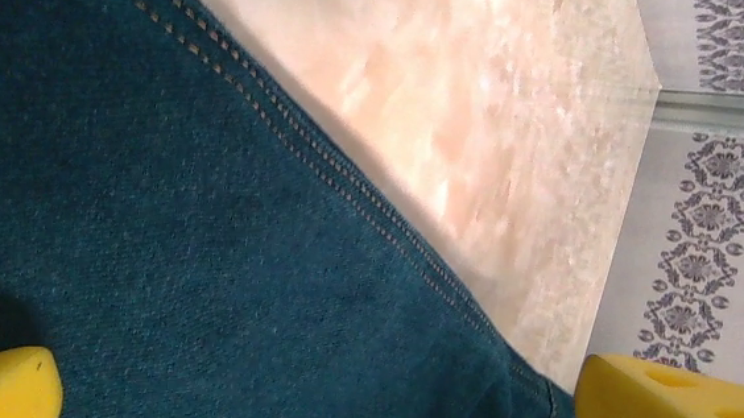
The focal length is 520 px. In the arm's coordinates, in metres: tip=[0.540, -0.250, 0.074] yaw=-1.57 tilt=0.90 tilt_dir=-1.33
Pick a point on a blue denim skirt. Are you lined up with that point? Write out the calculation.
Blue denim skirt: at (124, 203)
Where the gripper would land if it went straight down: (167, 300)
Gap right in the picture ~ -0.008 m
Gap up in the picture ~ 0.025 m
Picture right, in the arm's axes = (cos(yaw), sin(yaw)) = (cos(-1.57), sin(-1.57)) = (0.001, -1.000)
Picture up, in the arm's axes = (-sin(yaw), cos(yaw)) = (1.000, 0.001)
Move = gap right * picture right + gap up * picture up = -0.008 * (0.001, -1.000) + 0.025 * (1.000, 0.001) = (0.025, 0.008) m
Target = tip + move = (0.540, -0.250) + (0.025, 0.008) = (0.565, -0.242) m
Length of the move = sqrt(0.025**2 + 0.008**2) = 0.026 m
Lined up (within 0.02 m)? 0.026 >= 0.02, so no
